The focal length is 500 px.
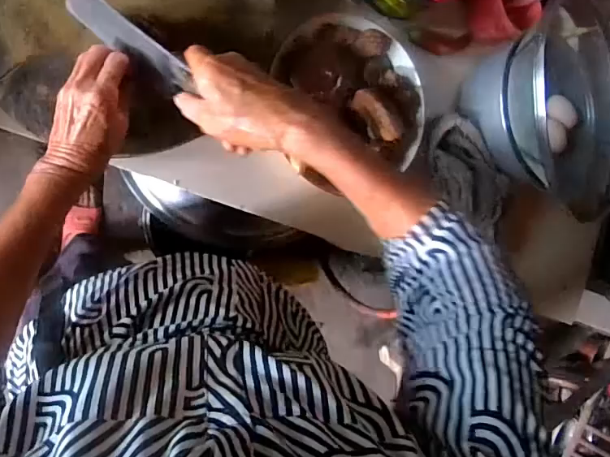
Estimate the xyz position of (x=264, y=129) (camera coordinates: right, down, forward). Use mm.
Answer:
(-27, -68, 339)

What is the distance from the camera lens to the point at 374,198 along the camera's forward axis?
0.342 metres

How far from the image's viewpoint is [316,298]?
4.497 feet

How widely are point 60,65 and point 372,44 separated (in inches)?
13.83

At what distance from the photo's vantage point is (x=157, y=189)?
0.860 m

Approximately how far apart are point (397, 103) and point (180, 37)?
0.263 m

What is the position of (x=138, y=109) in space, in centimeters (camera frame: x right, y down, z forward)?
(-15.6, -11.5, 44.8)

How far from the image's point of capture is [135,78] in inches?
17.48

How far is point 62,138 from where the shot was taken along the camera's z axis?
0.377 meters

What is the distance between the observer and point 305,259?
111.4 centimetres

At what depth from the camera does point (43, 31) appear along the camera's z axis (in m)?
0.409

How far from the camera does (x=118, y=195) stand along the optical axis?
44.86 inches

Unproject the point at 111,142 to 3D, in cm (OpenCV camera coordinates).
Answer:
(-16.3, -7.3, 39.4)

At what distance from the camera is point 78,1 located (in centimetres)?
37.0

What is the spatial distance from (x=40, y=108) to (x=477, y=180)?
517 millimetres
